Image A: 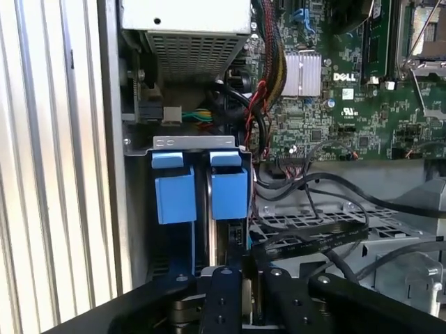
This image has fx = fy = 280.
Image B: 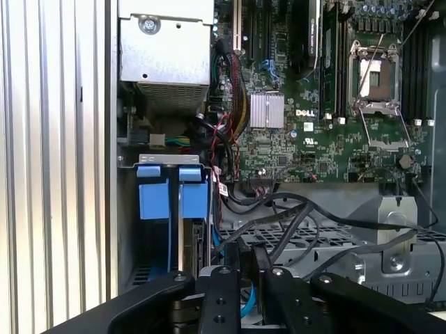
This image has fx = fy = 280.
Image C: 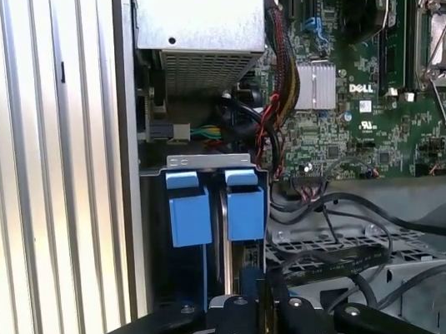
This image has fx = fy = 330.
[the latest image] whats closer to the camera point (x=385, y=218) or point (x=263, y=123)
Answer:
It looks like point (x=263, y=123) is nearer.
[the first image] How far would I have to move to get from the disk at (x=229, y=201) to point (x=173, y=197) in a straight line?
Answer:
Around 31 mm.
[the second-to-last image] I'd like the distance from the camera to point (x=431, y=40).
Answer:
The camera is 386 mm from point (x=431, y=40).
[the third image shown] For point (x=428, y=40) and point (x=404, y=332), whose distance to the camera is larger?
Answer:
Point (x=428, y=40) is the more distant one.
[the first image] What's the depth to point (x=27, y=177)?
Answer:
Its depth is about 282 mm.
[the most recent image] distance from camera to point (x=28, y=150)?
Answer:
That's 306 mm.
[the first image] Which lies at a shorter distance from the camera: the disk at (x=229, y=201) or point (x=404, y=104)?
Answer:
the disk at (x=229, y=201)
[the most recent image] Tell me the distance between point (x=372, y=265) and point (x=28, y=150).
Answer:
316 mm
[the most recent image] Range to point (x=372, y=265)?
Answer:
Estimated at 259 mm.
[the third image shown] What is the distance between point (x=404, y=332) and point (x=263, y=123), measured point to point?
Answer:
roughly 174 mm
